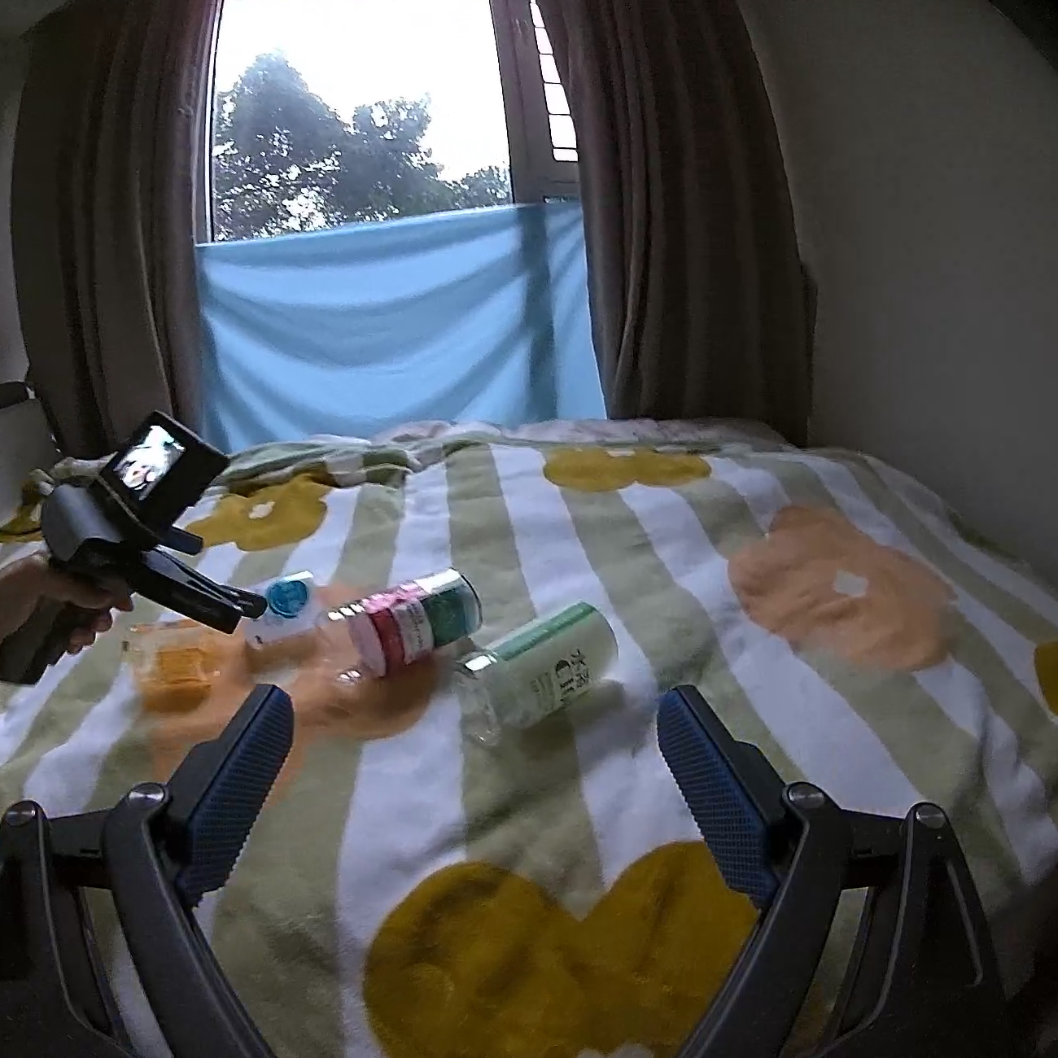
Judging from the image, the white bottle located at x=541, y=666 is about 119 millimetres long.
From the image, the width of the white bottle located at x=541, y=666 is estimated at 59 millimetres.
The actual distance between the white bottle located at x=541, y=666 and the blue cloth located at x=360, y=328 is close to 1129 millimetres.
Measured from the camera, the white bottle located at x=541, y=666 is 307 millimetres away.
